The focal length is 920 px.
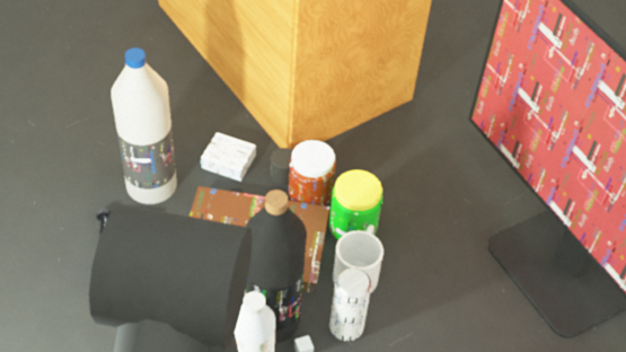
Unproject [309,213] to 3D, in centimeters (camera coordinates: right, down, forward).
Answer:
(-0.6, 6.4, 157.6)

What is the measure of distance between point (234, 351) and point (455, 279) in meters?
0.695

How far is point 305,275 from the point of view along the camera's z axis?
149.6 centimetres

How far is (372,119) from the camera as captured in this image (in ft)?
5.789

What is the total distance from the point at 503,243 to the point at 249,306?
512mm

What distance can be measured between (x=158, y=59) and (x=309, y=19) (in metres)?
0.486

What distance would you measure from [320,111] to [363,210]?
9.26 inches

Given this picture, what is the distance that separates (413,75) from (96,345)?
76.3 centimetres

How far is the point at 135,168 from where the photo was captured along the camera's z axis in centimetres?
153.7

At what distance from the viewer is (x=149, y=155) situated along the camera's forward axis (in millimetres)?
1510

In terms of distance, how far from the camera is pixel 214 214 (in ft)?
5.131

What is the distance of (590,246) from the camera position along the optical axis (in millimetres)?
1454

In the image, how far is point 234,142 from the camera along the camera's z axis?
1670 millimetres

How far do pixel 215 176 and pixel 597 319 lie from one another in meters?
0.690

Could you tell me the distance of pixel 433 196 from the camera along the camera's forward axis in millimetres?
1651

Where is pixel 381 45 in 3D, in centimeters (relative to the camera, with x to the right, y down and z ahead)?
(12.0, -22.8, 162.0)

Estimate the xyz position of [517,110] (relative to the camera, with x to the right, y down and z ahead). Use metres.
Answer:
(0.330, -0.107, 1.500)

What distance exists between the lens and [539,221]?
5.300 feet
